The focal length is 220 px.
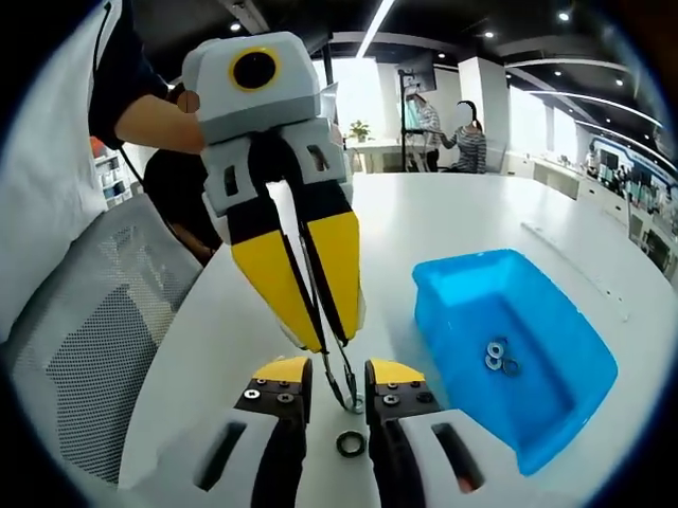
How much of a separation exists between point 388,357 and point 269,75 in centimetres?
20.4

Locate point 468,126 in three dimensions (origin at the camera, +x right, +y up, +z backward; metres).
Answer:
(1.136, 1.178, -1.489)

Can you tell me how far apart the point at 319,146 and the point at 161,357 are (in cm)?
23.8

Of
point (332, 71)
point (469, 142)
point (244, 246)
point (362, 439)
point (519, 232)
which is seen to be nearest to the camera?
point (244, 246)

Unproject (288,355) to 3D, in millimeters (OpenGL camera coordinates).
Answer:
(-42, -78, -168)

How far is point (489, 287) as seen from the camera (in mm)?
187

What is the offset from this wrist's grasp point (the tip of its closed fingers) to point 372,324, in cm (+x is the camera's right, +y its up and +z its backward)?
(2.4, 0.4, -6.5)

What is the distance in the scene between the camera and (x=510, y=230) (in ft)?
1.038

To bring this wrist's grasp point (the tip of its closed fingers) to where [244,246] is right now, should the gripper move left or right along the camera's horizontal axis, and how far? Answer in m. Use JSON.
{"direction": "left", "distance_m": 0.040}

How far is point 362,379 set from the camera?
14.5cm

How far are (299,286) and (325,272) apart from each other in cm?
1.1

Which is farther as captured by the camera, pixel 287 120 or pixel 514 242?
pixel 514 242

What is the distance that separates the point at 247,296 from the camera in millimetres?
234

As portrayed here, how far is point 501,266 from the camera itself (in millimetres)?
177

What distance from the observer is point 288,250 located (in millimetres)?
82

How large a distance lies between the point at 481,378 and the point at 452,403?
0.149 feet

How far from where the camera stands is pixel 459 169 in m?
1.770

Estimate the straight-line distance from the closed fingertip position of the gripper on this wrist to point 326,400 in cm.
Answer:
3.9

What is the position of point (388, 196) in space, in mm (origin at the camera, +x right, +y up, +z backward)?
(110, 145, -494)

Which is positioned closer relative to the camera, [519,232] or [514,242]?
[514,242]

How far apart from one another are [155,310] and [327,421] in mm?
246

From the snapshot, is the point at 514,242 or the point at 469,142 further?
the point at 469,142

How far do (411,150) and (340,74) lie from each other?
2584mm

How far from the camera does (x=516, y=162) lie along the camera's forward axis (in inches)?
86.92

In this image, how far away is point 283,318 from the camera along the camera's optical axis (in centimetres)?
7.1

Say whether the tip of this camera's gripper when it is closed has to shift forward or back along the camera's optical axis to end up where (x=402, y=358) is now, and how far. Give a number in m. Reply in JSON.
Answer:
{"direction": "forward", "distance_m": 0.031}

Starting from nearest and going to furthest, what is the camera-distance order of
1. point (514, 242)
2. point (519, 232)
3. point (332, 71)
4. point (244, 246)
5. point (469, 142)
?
point (244, 246) → point (514, 242) → point (519, 232) → point (332, 71) → point (469, 142)
